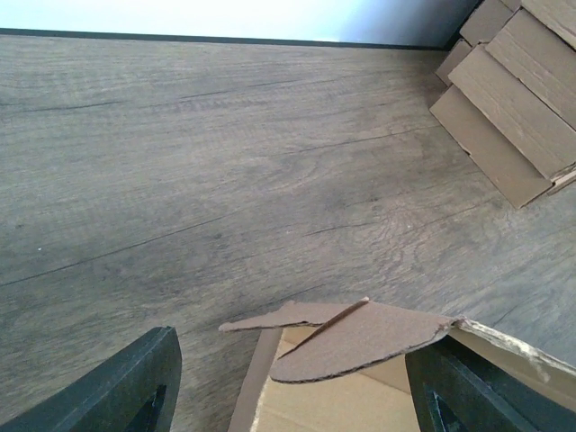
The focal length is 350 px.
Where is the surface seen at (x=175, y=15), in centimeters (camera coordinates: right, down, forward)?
(-13.1, -23.0, 39.5)

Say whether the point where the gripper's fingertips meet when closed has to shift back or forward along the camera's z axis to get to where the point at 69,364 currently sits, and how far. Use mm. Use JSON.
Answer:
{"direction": "forward", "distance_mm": 96}

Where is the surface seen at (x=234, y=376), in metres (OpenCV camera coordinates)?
(-0.036, 0.098, 0.219)

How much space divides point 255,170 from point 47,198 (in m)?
0.159

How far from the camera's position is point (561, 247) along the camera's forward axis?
438 mm

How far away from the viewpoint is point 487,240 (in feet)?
1.280

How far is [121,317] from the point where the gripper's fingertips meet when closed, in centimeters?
16.0

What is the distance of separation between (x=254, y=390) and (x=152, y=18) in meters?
0.389

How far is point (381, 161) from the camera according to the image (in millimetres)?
396

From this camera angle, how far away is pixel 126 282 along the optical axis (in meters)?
0.226

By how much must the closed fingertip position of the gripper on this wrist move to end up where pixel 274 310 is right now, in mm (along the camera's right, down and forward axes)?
(-13, 31, 158)

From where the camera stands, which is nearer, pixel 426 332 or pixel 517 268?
pixel 426 332

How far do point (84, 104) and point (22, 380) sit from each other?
8.30 inches

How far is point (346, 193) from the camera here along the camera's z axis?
347 mm

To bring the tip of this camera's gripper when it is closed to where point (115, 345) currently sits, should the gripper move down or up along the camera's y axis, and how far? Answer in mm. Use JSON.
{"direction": "down", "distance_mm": 39}

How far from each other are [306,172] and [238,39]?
22.1 cm

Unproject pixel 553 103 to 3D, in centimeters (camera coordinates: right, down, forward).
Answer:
(29.2, -12.8, 38.9)

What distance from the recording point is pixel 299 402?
0.220 metres

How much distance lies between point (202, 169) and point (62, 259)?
0.407 feet

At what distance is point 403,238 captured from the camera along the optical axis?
13.51 inches

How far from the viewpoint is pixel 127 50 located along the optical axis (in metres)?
0.343

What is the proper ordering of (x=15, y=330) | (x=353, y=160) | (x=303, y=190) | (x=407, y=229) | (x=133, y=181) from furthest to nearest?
(x=353, y=160) → (x=407, y=229) → (x=303, y=190) → (x=133, y=181) → (x=15, y=330)

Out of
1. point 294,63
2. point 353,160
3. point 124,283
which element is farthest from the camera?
point 294,63

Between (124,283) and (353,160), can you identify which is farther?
(353,160)

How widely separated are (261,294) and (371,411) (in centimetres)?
10.6

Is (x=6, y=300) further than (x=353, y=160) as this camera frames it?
No

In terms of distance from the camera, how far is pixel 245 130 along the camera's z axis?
342mm
